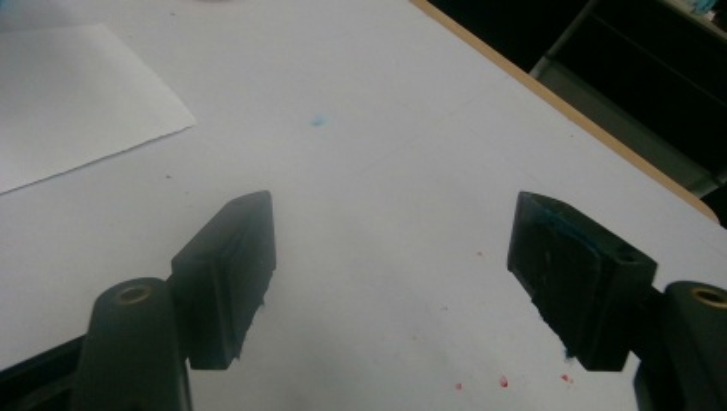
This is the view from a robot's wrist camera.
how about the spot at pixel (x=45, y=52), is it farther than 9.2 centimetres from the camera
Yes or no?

yes

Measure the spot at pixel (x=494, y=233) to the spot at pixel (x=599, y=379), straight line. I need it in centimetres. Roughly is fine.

A string stretched from the spot at pixel (x=494, y=233) to the spot at pixel (x=599, y=379) would measure 9 centimetres.

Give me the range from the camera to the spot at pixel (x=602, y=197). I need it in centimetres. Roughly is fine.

From the lens, the spot at pixel (x=602, y=197) is about 32 centimetres away.

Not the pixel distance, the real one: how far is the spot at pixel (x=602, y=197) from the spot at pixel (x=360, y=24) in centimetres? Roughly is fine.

The 3D distance between the spot at pixel (x=602, y=197) and the spot at pixel (x=360, y=24) comes to 27 centimetres.

